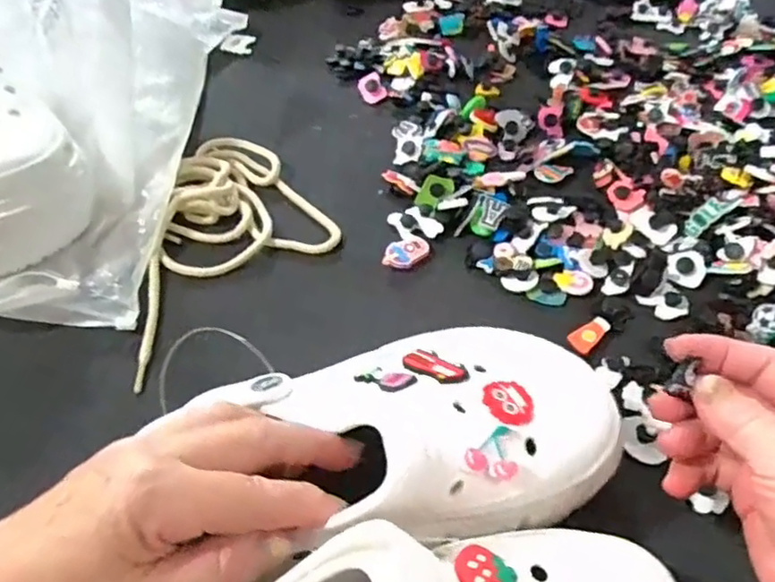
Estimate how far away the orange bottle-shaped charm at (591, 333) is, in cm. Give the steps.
Edge pixels: (603, 318), (574, 350)
Actual size ≈ 2.8 cm
Apparent size = sqrt((603 - 574)^2 + (350 - 318)^2) = 43 px
Focal length ≈ 640 px
Depth = focal length * actual size / apparent size = 640 * 2.8 / 43 = 41.7 cm
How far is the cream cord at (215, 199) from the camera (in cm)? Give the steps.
Edge pixels: (132, 390), (343, 234)
Actual size ≈ 18.7 cm
Apparent size = sqrt((343 - 132)^2 + (390 - 234)^2) = 262 px
Depth = focal length * actual size / apparent size = 640 * 18.7 / 262 = 45.7 cm
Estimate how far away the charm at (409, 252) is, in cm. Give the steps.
Edge pixels: (382, 263), (429, 243)
Actual size ≈ 3.7 cm
Apparent size = sqrt((429 - 382)^2 + (263 - 243)^2) = 51 px
Depth = focal length * actual size / apparent size = 640 * 3.7 / 51 = 46.4 cm
